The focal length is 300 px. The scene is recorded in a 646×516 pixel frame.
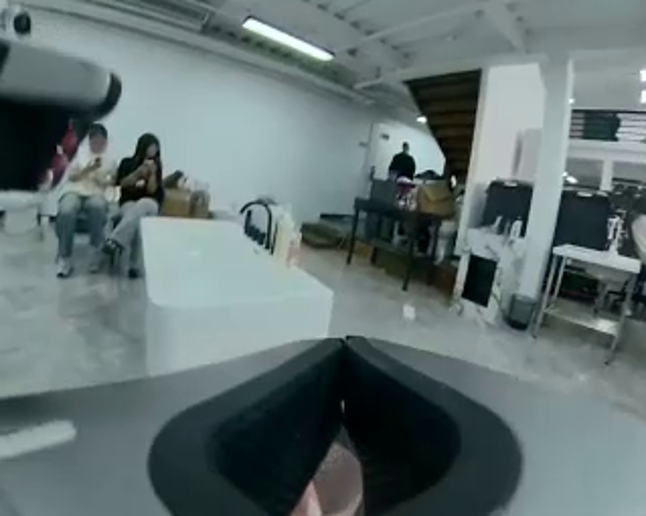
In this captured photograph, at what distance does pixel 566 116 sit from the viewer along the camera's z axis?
212.5 centimetres

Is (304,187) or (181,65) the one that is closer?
(181,65)

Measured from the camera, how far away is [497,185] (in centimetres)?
292.4

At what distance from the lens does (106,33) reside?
283.0cm

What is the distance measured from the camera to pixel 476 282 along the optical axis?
8.324 feet

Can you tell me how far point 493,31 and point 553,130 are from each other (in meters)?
1.288

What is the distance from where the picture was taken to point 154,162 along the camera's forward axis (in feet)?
8.708

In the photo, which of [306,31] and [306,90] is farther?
[306,90]

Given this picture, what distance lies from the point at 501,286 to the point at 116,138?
468.8cm

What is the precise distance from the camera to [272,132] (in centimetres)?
453.0

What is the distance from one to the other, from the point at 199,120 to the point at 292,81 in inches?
64.20

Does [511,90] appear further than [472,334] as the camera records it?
Yes

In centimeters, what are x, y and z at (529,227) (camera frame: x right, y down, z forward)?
(193.7, -22.3, 251.2)

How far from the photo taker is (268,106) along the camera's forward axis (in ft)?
14.243

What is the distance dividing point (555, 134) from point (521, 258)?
121.0 centimetres

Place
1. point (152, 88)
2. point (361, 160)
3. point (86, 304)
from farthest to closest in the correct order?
1. point (361, 160)
2. point (152, 88)
3. point (86, 304)

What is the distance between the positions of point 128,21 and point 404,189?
13.411 feet

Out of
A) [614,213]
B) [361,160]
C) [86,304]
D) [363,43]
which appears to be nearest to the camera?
[86,304]

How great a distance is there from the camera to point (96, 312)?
182.3 cm

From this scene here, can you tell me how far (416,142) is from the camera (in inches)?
198.96

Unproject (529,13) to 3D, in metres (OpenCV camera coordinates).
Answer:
(1.891, -2.171, 1.855)

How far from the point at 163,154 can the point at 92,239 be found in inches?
74.25

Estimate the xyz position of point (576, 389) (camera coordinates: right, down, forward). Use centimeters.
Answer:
(156.0, 91.5, 156.4)
